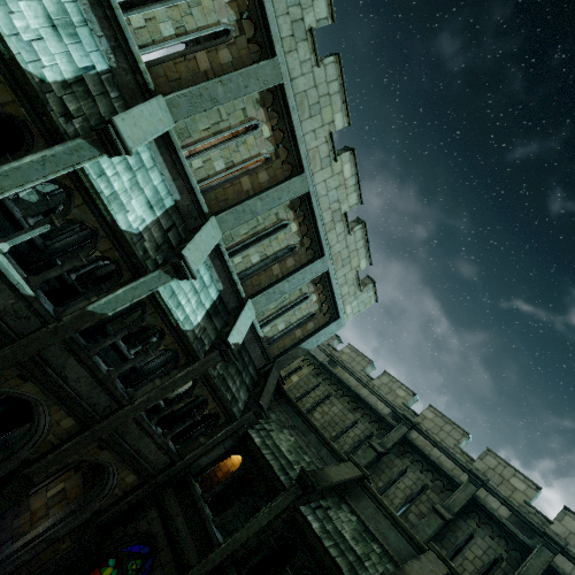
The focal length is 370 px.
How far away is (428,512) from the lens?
13326mm

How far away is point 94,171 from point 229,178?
395 cm

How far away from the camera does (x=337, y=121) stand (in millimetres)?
12197

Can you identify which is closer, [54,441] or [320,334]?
[54,441]

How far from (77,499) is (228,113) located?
13417mm

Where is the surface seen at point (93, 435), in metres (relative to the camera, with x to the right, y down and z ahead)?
(-5.37, 4.14, 10.27)

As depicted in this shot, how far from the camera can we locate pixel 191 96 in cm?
974

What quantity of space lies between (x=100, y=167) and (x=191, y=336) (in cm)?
490

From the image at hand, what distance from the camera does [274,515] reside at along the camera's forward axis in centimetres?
1028

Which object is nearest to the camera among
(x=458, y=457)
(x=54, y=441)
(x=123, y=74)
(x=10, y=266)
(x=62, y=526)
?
(x=10, y=266)

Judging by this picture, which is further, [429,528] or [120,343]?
[120,343]

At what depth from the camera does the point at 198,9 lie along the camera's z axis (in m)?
9.39

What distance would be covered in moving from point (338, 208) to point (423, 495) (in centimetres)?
1166

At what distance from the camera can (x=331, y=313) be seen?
15.6 m

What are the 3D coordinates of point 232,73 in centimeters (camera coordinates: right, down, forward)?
(-139, -553, 1004)

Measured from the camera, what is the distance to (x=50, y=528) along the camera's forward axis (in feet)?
36.7

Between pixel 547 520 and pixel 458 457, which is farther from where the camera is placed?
pixel 458 457

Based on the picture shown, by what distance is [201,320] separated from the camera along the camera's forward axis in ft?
37.2

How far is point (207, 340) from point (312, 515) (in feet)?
20.0

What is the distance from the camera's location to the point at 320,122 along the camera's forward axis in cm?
1189

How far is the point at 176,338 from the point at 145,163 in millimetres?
4732

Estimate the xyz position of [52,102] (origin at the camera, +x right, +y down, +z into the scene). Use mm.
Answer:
(-4437, -3468, 7478)

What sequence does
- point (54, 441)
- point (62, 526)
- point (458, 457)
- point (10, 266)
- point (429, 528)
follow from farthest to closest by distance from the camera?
point (458, 457)
point (429, 528)
point (62, 526)
point (54, 441)
point (10, 266)
